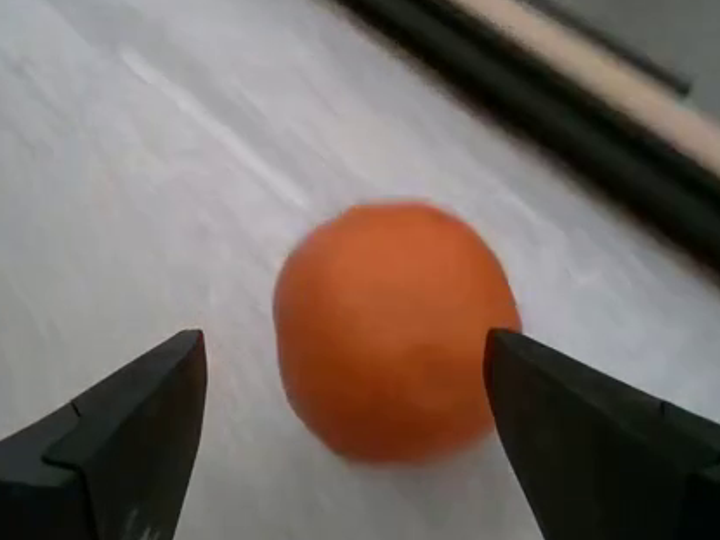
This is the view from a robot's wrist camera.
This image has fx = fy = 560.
Question: Which is at a greater distance from the camera, the surface at 183,91 or the surface at 597,230? Reply in plain English.
Answer: Of the surface at 183,91 and the surface at 597,230, the more distant from the viewpoint is the surface at 183,91.

Question: Which is at a greater distance from the camera, the surface at 51,198 or the surface at 89,407? Reply in plain English.
Answer: Of the surface at 51,198 and the surface at 89,407, the more distant from the viewpoint is the surface at 51,198.

Question: Depth reading at the surface at 398,37? Reply in plain English.
Answer: Looking through the camera, the surface at 398,37 is about 23.3 cm away.

Question: What's the depth of the surface at 559,58 in this frame? Reply in plain English.
Answer: In this image, the depth of the surface at 559,58 is roughly 21.5 cm.

Question: how far the surface at 183,91 from the surface at 398,37
Reply in plain English.
Answer: The vector from the surface at 183,91 to the surface at 398,37 has a length of 9.4 cm.

